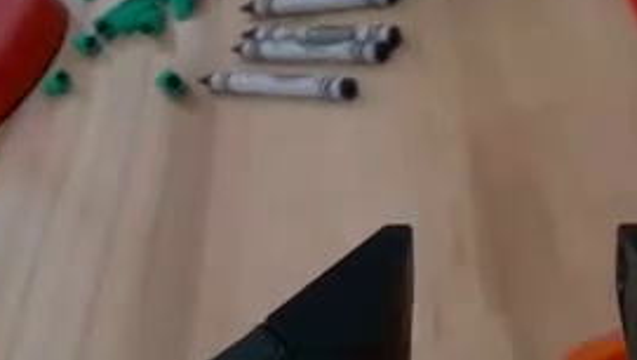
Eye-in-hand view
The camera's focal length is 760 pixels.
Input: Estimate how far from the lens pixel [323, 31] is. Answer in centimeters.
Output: Around 33 cm
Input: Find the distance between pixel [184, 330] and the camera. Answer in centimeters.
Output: Around 28 cm
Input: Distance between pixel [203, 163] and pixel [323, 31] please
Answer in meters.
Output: Around 0.08 m
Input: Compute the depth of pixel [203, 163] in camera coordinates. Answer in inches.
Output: Around 13 in
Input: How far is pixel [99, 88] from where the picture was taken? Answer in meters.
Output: Around 0.43 m
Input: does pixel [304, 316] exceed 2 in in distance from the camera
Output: Yes
